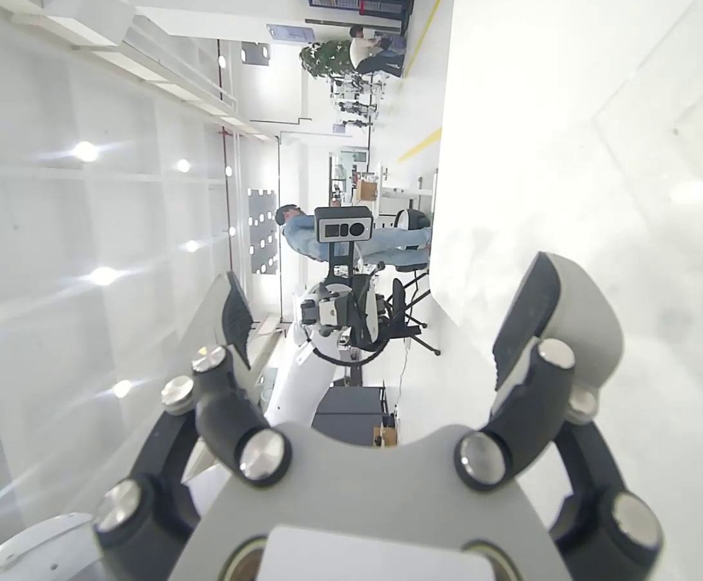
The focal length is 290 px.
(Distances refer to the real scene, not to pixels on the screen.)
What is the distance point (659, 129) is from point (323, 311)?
25.4 cm

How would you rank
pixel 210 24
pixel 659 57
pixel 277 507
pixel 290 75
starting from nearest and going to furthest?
pixel 277 507
pixel 659 57
pixel 210 24
pixel 290 75

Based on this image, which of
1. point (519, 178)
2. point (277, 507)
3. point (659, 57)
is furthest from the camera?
point (519, 178)

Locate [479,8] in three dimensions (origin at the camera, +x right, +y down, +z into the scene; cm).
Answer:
(18.3, -40.4, 34.6)

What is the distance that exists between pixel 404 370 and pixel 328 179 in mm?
4398

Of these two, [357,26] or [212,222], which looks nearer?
[357,26]

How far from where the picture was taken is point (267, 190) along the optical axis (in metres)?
6.507

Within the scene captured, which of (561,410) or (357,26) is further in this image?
(357,26)

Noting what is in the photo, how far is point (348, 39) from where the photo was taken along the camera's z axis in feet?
13.279

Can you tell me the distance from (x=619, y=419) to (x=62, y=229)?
4975mm

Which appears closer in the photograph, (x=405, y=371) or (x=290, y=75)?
(x=405, y=371)

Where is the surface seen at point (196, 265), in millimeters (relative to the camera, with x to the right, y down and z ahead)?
(-2817, -517, 5528)

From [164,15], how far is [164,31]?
58.6cm

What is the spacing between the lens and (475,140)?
1.170 ft

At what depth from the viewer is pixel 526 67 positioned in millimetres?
242

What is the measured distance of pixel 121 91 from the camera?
13.409 feet

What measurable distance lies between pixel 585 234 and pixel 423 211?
3.041m

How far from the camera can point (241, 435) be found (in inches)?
2.83

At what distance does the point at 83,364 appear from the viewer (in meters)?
3.912

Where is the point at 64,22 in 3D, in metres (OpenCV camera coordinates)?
(-3.222, -3.028, 3.115)

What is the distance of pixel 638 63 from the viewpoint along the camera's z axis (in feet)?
0.453

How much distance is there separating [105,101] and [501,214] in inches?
221.92

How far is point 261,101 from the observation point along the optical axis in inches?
230.72
